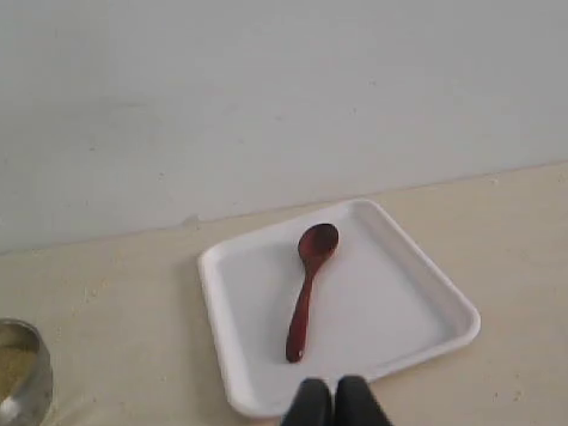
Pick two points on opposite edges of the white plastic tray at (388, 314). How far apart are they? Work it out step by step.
Physical size ≈ 19.7 cm
Edges: (215, 341), (431, 261)
Apparent size = √((431 - 215)² + (341 - 261)²) = 230 px
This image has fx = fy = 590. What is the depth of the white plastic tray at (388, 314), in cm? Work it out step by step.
Distance from the camera = focal length × physical size / apparent size = 590 × 19.7 / 230 = 50.5 cm
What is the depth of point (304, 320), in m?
0.49
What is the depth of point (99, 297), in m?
0.59
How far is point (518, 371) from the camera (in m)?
0.41
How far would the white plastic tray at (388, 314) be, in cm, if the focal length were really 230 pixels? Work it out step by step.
Distance from the camera = focal length × physical size / apparent size = 230 × 19.7 / 230 = 19.7 cm
